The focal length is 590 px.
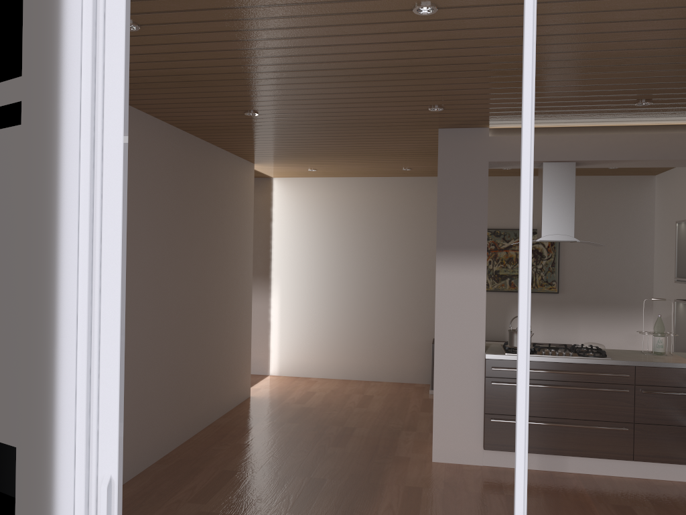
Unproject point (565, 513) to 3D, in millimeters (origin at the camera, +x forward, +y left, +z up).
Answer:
(3892, -1455, -1674)

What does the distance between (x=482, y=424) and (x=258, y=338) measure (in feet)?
13.5

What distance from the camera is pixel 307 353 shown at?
8031 mm

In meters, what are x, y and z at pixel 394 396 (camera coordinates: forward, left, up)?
(7.03, -0.61, -1.64)

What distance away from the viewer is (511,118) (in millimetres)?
4410

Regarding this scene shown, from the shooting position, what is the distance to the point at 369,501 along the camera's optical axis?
158 inches

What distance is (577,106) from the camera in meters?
4.04

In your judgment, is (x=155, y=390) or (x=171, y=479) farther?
(x=155, y=390)

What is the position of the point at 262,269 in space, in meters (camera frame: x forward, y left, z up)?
(8.14, 1.10, -0.16)

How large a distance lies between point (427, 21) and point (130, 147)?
2.51m

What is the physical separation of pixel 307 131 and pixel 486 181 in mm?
1541

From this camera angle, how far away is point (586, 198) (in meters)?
7.39

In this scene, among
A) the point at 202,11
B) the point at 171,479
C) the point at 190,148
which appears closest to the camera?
the point at 202,11

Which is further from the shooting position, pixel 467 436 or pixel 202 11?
pixel 467 436

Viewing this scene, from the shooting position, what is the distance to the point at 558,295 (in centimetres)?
745

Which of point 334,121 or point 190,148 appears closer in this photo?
point 334,121

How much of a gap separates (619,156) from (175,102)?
10.9 ft

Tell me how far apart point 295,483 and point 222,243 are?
2601 mm

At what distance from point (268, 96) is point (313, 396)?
13.3 ft

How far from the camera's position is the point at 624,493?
4.23m

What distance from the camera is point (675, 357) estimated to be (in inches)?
185

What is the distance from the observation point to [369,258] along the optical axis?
25.9 ft

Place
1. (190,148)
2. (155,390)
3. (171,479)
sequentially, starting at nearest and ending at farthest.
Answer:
(171,479) < (155,390) < (190,148)
